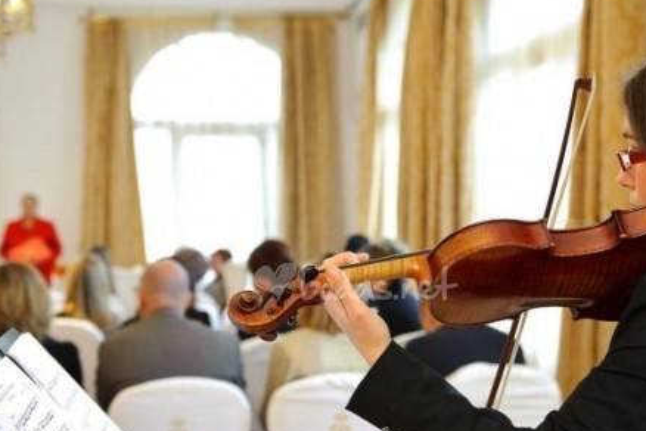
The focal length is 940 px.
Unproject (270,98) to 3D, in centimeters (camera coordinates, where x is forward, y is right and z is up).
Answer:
(1023, -56, 125)

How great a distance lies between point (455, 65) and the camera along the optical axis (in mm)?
5762

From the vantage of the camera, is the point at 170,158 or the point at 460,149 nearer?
the point at 460,149

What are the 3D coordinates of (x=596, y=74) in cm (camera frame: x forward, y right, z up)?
(381, 111, 57)

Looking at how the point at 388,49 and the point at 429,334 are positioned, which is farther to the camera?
the point at 388,49

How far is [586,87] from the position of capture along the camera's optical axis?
146cm

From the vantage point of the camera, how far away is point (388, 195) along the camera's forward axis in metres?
8.03

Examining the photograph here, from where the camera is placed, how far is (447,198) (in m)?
5.82

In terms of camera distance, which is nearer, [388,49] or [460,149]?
[460,149]

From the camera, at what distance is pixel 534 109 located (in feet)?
16.5

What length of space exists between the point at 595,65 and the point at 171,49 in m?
6.85

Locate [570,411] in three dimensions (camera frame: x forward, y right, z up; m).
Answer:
(1.02, 0.27, -0.22)

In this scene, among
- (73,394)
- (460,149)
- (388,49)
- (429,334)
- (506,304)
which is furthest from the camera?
(388,49)

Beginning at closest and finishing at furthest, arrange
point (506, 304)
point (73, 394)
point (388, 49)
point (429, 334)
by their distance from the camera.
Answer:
point (506, 304) → point (73, 394) → point (429, 334) → point (388, 49)

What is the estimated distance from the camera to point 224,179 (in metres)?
10.1

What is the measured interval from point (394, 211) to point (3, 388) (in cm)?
643

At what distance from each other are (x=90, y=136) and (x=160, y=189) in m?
0.88

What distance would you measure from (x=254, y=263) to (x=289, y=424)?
4.24 ft

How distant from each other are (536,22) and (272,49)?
17.5ft

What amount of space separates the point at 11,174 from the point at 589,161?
7.19 m

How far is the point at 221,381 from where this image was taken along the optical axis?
9.80 ft

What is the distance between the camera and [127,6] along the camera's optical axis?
9.79 meters

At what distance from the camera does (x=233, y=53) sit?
10.2 meters
